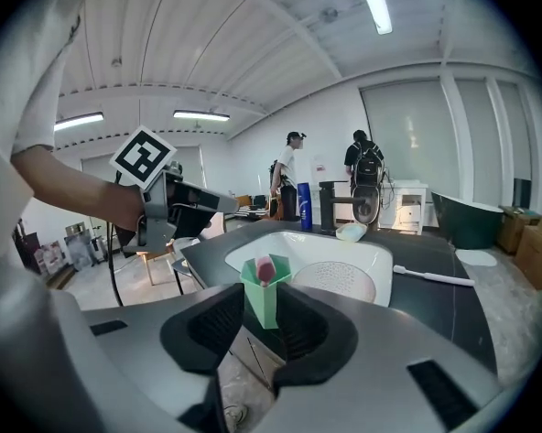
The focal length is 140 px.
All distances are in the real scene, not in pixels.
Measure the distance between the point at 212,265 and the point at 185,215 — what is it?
0.738ft

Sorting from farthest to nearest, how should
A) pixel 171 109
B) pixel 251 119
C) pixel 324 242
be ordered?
pixel 251 119, pixel 171 109, pixel 324 242

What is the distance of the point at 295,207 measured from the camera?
1933mm

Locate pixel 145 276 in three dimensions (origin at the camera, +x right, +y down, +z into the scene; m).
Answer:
(-1.768, 0.862, 1.434)

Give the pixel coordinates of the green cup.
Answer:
(265,303)

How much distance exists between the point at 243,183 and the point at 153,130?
3.042 metres

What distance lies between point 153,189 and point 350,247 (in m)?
0.477

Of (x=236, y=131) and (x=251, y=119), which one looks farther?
(x=236, y=131)

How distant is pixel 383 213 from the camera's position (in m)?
1.722

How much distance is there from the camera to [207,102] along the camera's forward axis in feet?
6.463

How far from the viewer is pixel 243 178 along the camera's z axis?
4.312 m

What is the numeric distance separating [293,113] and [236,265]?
11.215 feet

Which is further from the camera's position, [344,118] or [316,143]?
[316,143]

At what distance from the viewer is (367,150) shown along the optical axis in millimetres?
1329

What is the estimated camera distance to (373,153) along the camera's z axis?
4.329ft

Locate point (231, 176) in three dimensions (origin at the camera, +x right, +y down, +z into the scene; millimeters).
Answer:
(-1360, -1389, 4522)

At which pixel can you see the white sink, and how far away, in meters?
(354, 248), 0.380 meters

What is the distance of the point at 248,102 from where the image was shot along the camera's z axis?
2.541 m

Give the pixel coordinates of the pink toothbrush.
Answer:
(264, 270)

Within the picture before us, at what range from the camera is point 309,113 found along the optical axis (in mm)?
2449
